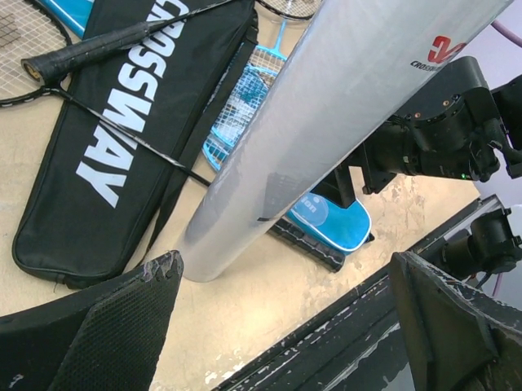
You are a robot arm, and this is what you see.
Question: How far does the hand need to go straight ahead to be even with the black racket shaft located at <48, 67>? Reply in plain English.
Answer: 11.1 in from the fingertips.

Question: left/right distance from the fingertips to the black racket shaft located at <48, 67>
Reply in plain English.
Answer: Probably 11.1 in left.

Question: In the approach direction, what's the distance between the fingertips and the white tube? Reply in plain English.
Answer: About 2.4 in.

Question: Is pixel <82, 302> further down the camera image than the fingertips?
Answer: Yes.

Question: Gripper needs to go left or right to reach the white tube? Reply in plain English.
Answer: Right, judging by the image.

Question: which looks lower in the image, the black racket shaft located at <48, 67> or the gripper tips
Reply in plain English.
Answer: In the image, the gripper tips appear lower than the black racket shaft located at <48, 67>.

